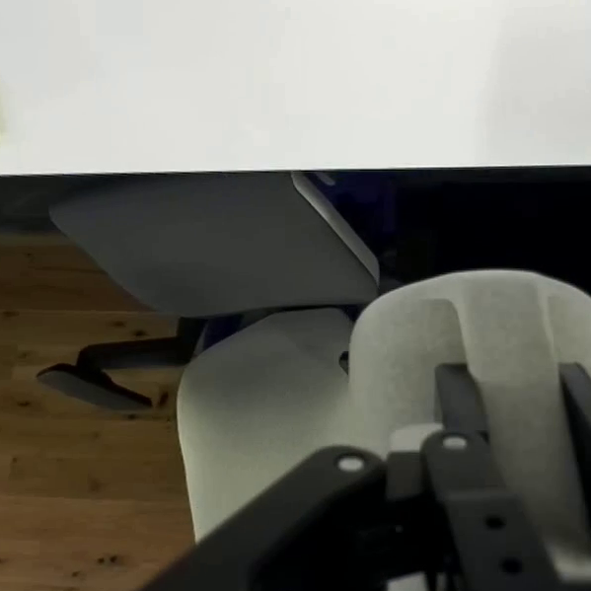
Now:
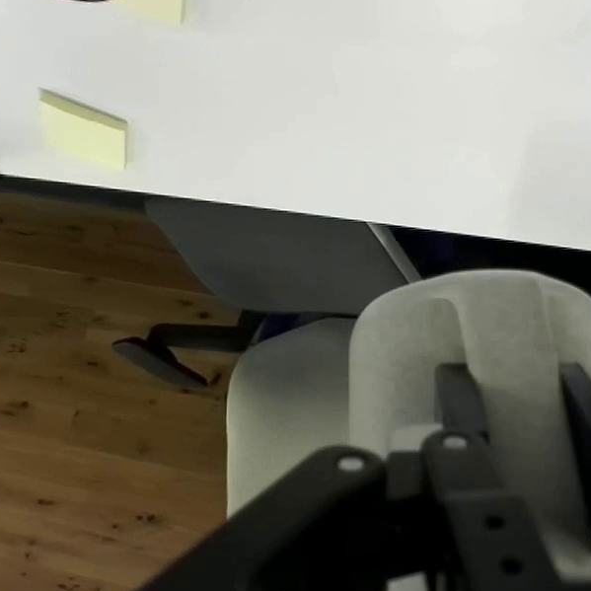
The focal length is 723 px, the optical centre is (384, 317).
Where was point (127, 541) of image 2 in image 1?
[91, 588]
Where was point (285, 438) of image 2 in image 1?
[247, 449]
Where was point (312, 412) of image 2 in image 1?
[272, 417]
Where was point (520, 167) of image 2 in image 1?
[493, 59]
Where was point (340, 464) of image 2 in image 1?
on the gripper
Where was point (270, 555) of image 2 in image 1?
on the gripper
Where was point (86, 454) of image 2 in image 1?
[31, 502]
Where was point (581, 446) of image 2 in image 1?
on the gripper
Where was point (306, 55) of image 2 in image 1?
out of view
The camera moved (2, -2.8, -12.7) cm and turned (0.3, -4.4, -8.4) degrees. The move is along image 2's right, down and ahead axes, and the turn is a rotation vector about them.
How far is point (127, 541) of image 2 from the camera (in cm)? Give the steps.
Match in image 1: (91, 588)
Lens distortion: small
With the camera's turn undone = (91, 588) rotated by (-0.3, 4.4, 8.4) degrees = (118, 544)
Shift in x = 118 - 127 = -9 px, too small to triangulate
Depth ≈ 221.2 cm
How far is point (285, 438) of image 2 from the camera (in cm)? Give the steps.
Match in image 1: (247, 449)
Lens distortion: small
With the camera's turn undone = (247, 449) rotated by (-0.3, 4.4, 8.4) degrees = (286, 434)
Shift in y = 434 - 438 = -4 px, too small to triangulate
Depth ≈ 162.6 cm
